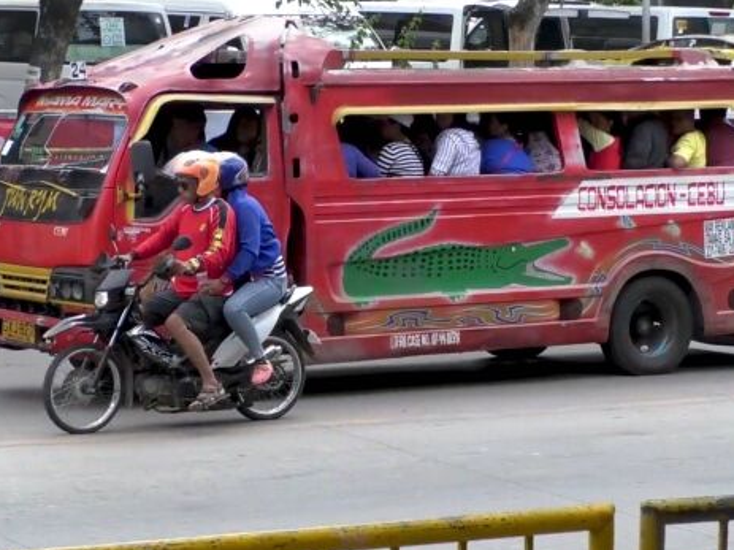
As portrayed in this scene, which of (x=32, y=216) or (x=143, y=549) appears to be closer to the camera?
(x=143, y=549)

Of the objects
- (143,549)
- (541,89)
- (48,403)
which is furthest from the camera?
(541,89)

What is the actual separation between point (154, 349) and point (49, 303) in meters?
1.04

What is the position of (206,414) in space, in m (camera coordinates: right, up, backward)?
(-0.98, -0.85, -11.60)

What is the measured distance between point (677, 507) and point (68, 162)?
7851 mm

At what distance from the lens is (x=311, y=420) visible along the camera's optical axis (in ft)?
37.5

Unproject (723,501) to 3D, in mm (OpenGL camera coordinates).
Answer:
(866, -551, -4611)

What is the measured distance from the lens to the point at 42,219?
462 inches

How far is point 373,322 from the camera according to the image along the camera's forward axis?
40.0 feet

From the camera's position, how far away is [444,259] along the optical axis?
12.4m

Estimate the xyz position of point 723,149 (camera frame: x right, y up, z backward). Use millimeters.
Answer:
(2558, 898, -13614)

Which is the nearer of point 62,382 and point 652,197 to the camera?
point 62,382

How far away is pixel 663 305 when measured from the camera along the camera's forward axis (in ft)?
43.9

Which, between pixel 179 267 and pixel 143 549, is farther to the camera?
pixel 179 267

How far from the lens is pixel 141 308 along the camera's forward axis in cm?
1097

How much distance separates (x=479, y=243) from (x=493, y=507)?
3.74 metres

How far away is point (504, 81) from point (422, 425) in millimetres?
2578

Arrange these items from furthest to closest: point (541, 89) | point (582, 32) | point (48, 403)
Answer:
point (582, 32), point (541, 89), point (48, 403)

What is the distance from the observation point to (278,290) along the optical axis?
1119 cm

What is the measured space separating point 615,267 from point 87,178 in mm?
3747

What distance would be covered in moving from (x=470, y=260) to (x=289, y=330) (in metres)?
1.61

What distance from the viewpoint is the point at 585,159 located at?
42.6 ft

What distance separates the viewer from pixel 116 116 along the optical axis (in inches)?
458
